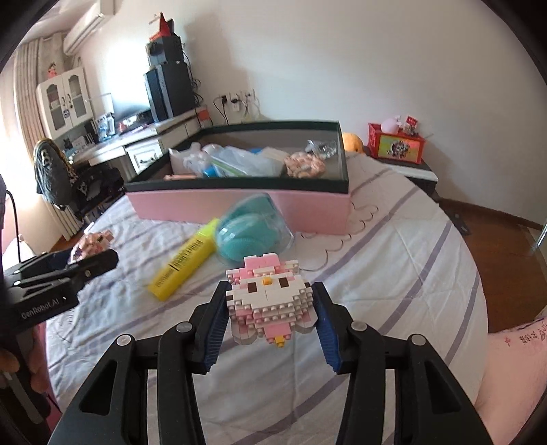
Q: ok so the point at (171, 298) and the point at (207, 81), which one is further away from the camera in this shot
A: It would be the point at (207, 81).
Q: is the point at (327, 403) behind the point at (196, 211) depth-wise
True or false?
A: False.
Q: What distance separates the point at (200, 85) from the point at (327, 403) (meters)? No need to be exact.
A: Best guess: 1.64 m.
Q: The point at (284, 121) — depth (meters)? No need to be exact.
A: Maybe 0.35 m.
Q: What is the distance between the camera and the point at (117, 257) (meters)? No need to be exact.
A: Somewhere near 0.15 m.
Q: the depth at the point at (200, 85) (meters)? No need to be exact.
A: 1.15 m or so.
